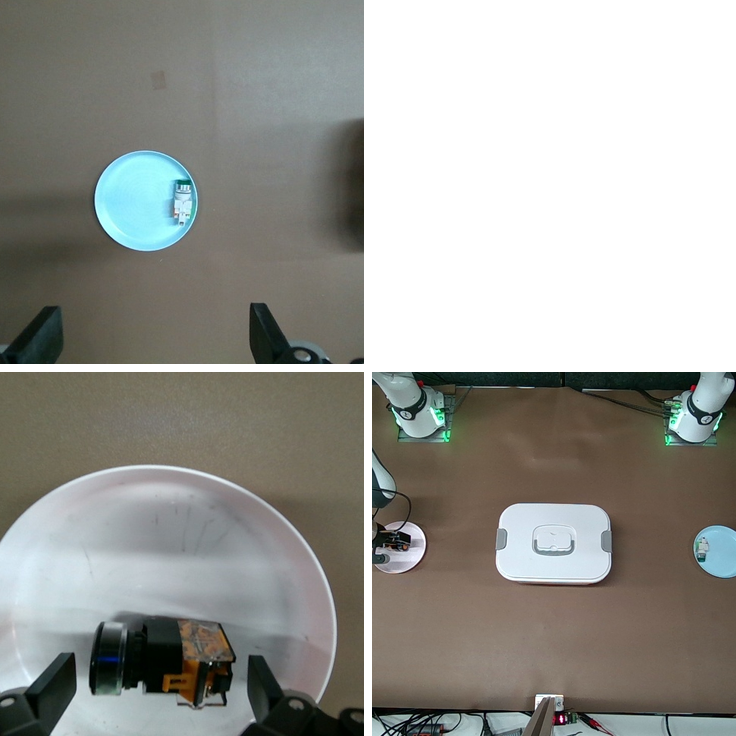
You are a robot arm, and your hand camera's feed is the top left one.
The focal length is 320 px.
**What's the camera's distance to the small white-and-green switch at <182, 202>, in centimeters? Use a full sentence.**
Relative to the camera, the small white-and-green switch at <182, 202> sits at a depth of 55.4 cm.

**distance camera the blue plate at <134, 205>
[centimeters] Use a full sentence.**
The blue plate at <134, 205> sits 58.5 cm from the camera.

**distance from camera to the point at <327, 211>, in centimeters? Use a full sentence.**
From the viewpoint of this photo, the point at <327, 211> is 60.1 cm away.

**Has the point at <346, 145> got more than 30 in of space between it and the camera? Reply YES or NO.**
NO

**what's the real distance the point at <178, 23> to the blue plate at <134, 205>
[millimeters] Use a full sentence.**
Taking depth into account, the point at <178, 23> and the blue plate at <134, 205> are 324 mm apart.

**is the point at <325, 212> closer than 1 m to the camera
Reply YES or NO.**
YES

